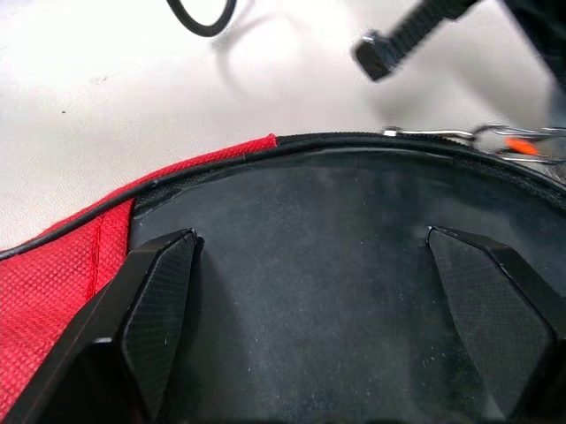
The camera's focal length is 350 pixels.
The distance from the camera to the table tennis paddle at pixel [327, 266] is 10.0 cm.
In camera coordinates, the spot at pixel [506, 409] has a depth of 6.9 cm.
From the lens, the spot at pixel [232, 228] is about 10.5 cm away.
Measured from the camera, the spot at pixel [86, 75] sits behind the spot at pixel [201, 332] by 5.3 cm.
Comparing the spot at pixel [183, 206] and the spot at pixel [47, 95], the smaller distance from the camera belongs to the spot at pixel [183, 206].
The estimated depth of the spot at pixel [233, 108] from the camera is 14.3 cm.
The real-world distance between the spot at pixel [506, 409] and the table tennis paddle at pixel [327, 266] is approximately 5.0 cm.
